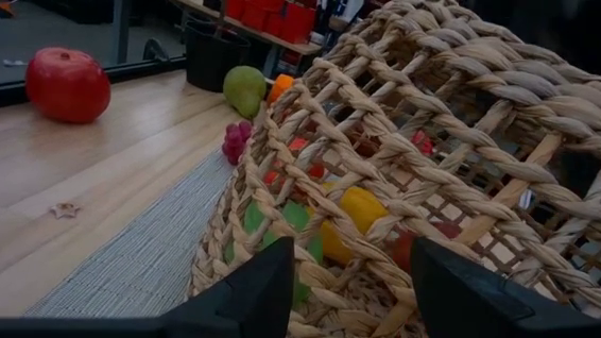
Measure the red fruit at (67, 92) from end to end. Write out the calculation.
Physical span ~ 7.9 cm
Edge pixels: (67, 50), (67, 121)
Span in pixels = 121 - 50 = 71 px
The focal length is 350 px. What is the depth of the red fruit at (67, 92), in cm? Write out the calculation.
Distance = focal length * physical span / span in pixels = 350 * 7.9 / 71 = 38.9 cm
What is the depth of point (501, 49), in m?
0.144
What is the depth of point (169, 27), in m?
4.079
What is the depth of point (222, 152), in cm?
47.6
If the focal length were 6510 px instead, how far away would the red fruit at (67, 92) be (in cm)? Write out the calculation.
Distance = focal length * physical span / span in pixels = 6510 * 7.9 / 71 = 724.4 cm
